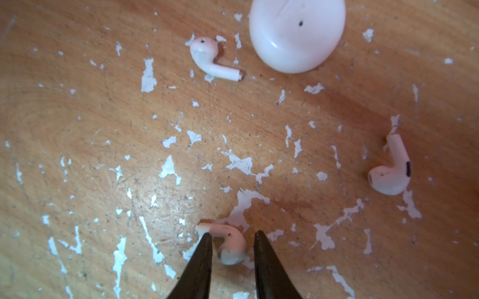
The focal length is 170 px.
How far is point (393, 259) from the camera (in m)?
0.103
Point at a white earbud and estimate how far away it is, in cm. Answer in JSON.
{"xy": [390, 180], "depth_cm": 9.1}
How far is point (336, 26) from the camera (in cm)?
8.3
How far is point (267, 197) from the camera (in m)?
0.103
